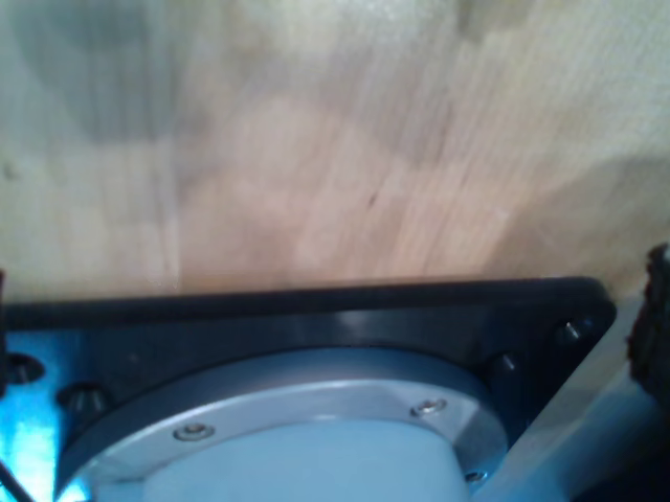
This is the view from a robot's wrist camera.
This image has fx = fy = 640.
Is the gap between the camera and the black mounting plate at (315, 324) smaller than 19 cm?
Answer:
Yes.
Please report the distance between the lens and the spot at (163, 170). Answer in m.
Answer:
It's about 0.104 m away.
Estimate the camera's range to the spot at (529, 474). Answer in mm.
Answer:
Roughly 247 mm from the viewpoint.
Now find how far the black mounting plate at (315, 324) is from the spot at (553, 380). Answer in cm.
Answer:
It comes to 7.9 cm.
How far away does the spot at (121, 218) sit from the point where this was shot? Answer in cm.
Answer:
It's roughly 11.0 cm from the lens.
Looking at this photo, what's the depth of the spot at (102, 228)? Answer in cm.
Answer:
11.1 cm or so.
